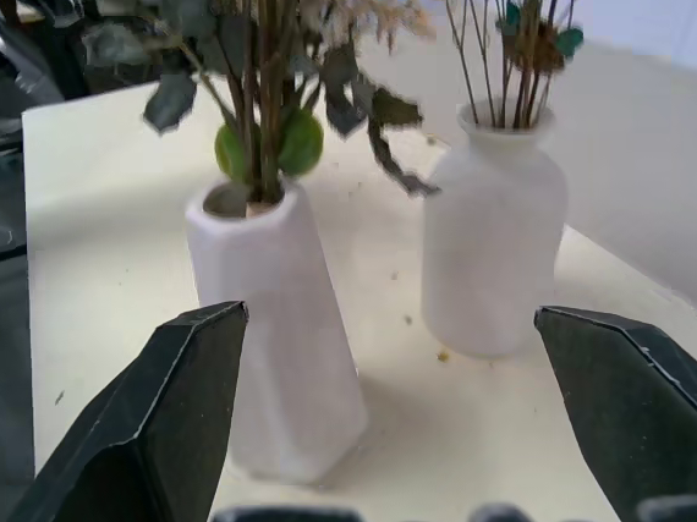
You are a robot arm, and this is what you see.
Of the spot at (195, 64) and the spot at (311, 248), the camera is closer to the spot at (195, 64).
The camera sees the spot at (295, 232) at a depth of 8 inches.
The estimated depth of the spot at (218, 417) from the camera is 3 inches.
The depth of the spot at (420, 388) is 12 inches.
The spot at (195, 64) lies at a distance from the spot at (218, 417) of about 5 inches.
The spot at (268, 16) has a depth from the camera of 7 inches.
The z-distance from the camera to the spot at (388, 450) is 11 inches.
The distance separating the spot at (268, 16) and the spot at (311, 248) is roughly 3 inches.
